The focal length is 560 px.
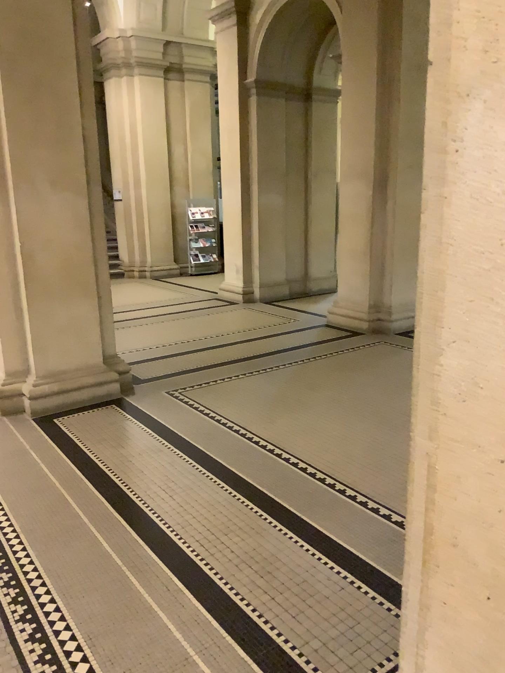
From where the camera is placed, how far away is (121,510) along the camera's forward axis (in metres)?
2.91

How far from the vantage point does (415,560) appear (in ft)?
3.87

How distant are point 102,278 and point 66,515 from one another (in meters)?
2.26

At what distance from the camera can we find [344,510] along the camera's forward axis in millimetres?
2879

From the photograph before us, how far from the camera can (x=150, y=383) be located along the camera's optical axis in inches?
191

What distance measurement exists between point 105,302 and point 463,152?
4.09 metres

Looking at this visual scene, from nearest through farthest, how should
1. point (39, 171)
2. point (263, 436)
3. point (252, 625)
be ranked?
point (252, 625), point (263, 436), point (39, 171)

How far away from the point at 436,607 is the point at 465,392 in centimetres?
48

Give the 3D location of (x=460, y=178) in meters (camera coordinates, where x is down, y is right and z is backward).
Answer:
(-0.26, 0.35, -0.95)

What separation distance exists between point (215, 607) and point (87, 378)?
268cm

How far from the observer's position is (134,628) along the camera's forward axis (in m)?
2.12

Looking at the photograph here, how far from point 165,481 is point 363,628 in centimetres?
148

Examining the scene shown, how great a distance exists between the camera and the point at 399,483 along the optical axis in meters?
3.14

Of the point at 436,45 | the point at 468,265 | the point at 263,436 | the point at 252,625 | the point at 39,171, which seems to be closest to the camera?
the point at 468,265

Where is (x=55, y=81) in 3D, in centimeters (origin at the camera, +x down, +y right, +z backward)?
(-178, -141, -402)

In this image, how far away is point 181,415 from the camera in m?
4.21

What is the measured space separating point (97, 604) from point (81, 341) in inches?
102

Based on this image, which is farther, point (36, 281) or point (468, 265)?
point (36, 281)

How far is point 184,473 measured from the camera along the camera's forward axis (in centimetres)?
332

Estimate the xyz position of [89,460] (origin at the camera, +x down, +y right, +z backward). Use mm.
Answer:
(818, -1012, -3490)

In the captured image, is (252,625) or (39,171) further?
(39,171)

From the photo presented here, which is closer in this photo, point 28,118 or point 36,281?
point 28,118

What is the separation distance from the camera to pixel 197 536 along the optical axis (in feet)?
8.81
